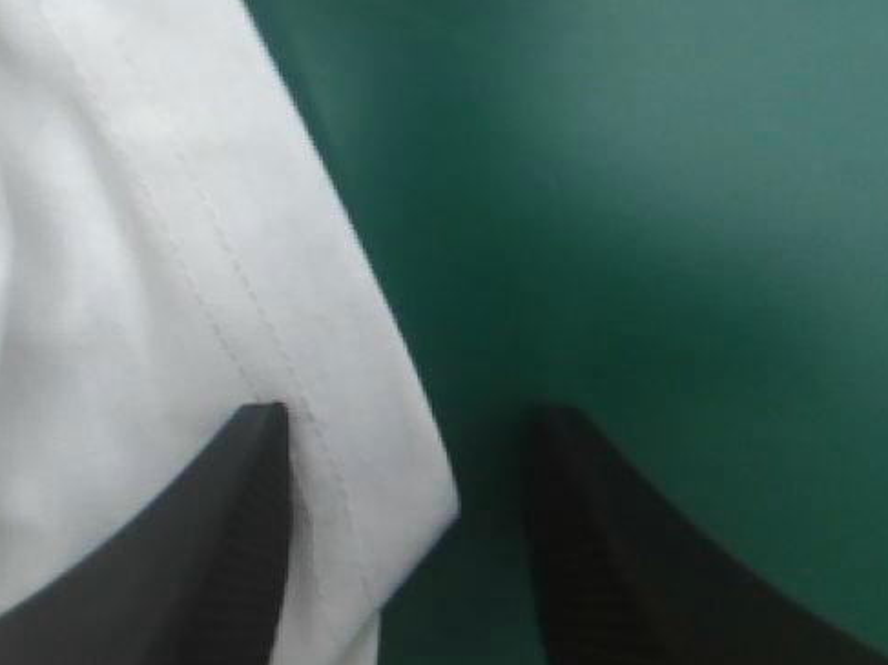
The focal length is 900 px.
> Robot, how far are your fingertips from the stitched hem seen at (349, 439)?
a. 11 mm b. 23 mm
a. 11 mm
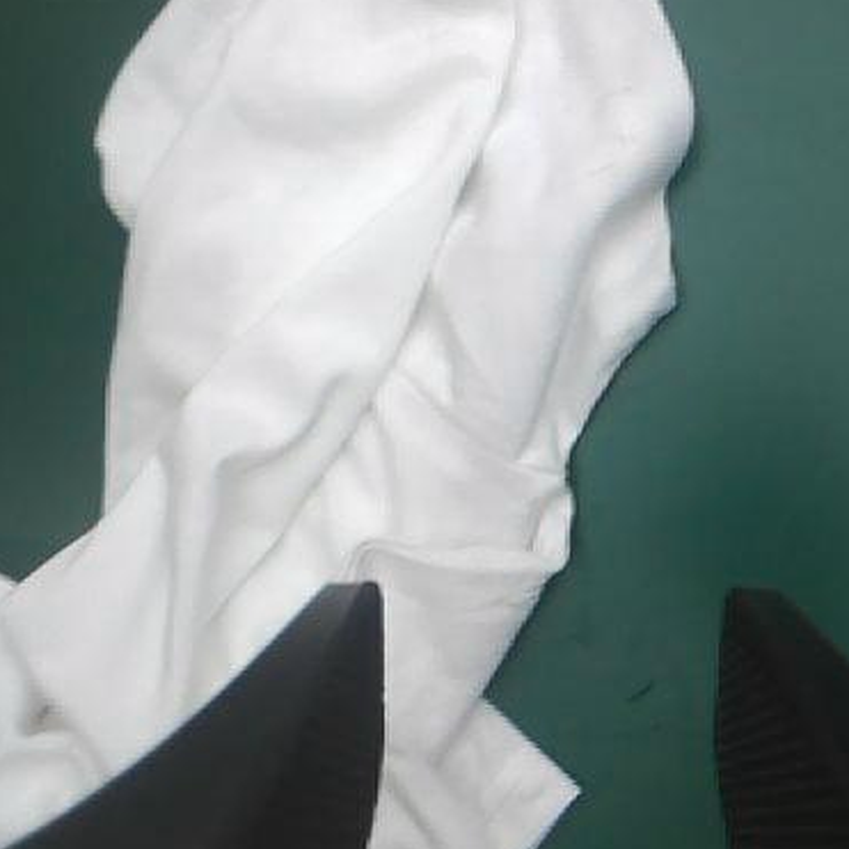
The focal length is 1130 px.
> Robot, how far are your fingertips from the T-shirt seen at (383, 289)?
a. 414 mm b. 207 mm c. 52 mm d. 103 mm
b. 207 mm
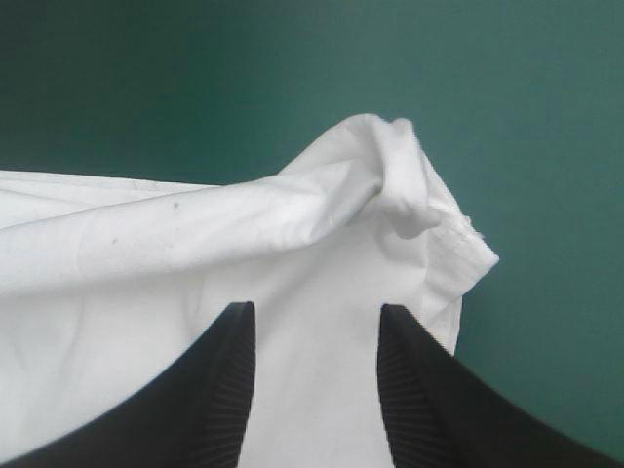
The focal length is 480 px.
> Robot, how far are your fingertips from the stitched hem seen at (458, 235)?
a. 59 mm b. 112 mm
b. 112 mm
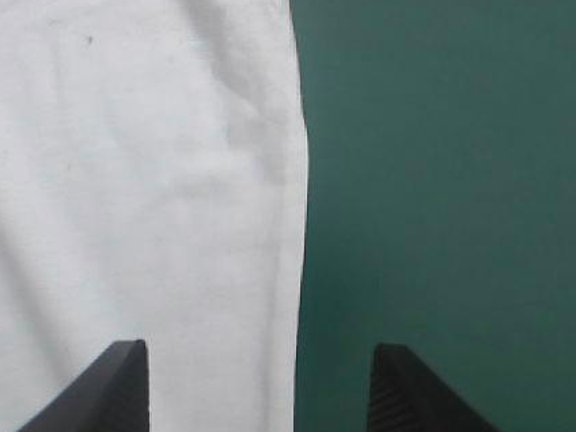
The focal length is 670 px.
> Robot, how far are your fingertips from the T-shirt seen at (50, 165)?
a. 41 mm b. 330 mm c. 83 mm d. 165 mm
d. 165 mm
